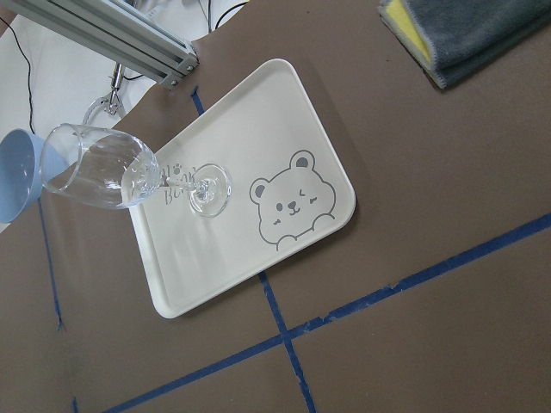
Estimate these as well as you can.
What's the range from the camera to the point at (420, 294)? Close to 0.361 meters.
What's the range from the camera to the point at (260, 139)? Close to 0.476 meters.
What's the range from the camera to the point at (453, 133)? Close to 0.363 meters.
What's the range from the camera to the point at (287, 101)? Close to 0.461 meters.
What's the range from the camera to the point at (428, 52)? Close to 0.368 meters.
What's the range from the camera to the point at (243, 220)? Close to 0.476 meters.
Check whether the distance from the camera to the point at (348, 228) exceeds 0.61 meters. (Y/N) N.
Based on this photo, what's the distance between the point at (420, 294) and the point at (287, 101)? Straight line: 0.253 meters.
